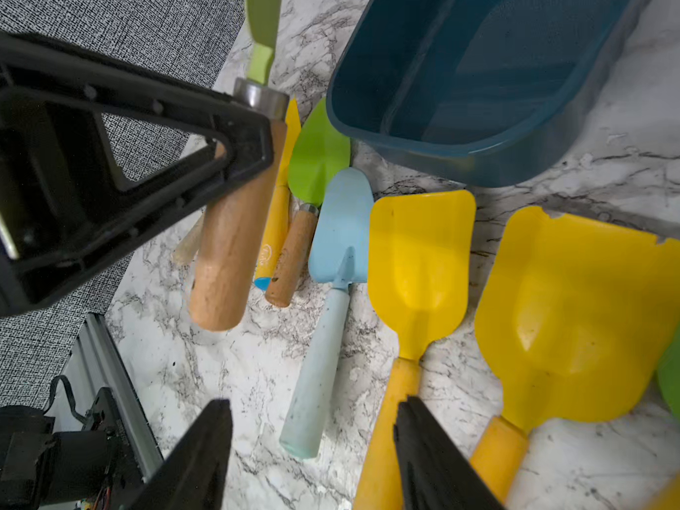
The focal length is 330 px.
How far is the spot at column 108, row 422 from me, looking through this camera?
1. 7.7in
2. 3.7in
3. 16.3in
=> 3
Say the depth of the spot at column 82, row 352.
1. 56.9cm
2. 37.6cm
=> 1
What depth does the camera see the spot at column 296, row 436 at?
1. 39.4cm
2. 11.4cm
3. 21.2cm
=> 3
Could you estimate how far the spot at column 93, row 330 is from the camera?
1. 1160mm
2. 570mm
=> 2
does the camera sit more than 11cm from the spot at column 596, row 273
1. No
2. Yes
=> 2
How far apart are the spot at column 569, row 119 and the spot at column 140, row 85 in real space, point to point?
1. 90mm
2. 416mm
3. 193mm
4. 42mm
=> 3
